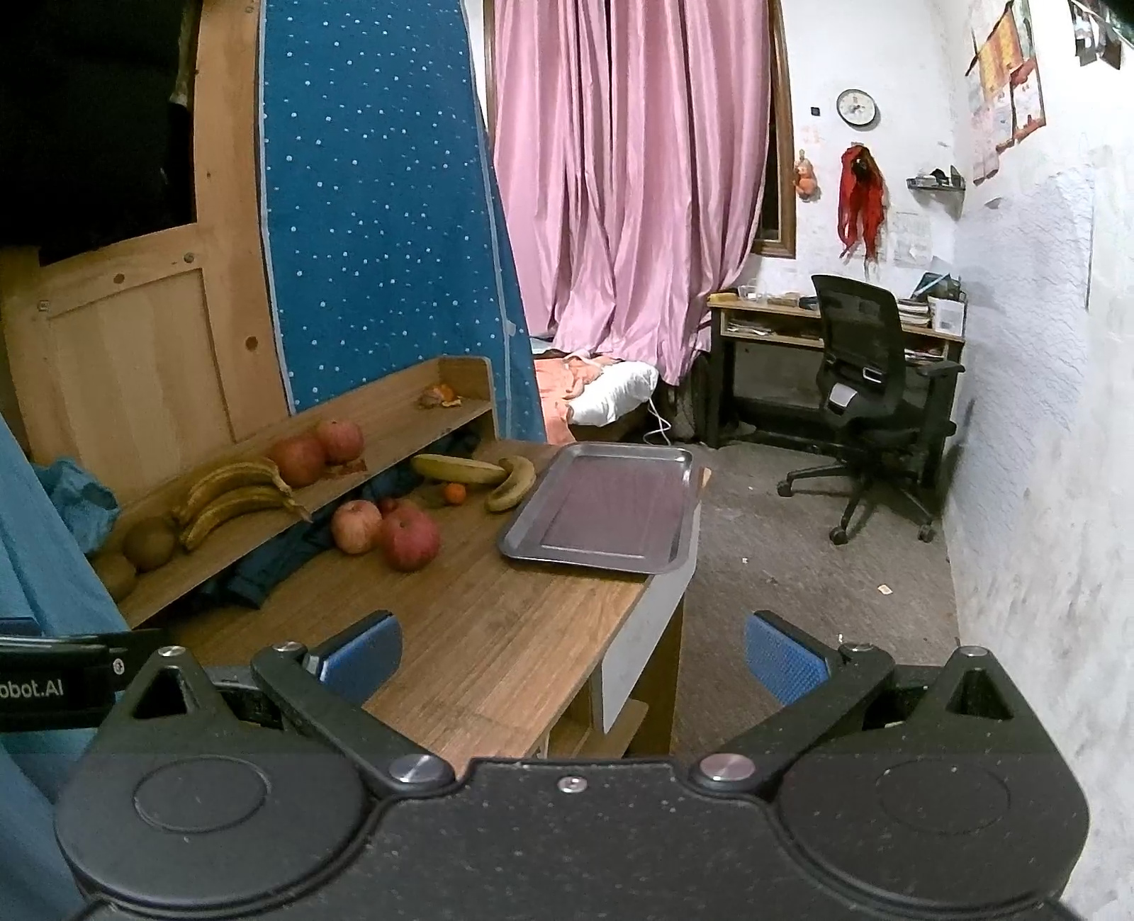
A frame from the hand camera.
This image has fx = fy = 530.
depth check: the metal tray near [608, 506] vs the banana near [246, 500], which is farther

metal tray

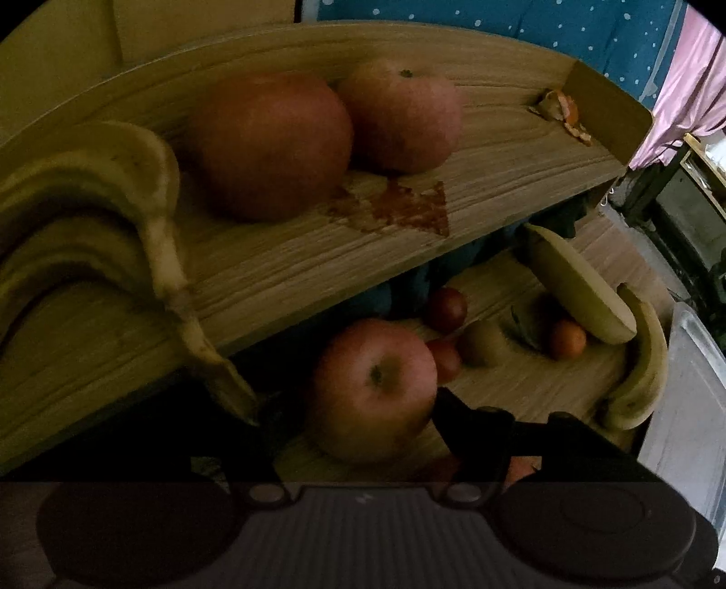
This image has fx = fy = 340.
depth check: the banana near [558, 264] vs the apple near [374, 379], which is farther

banana

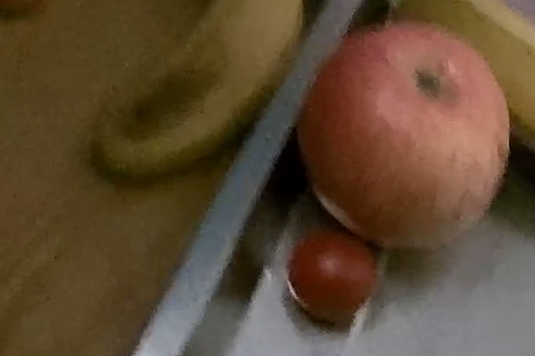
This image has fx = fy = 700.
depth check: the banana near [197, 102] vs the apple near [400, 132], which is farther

banana

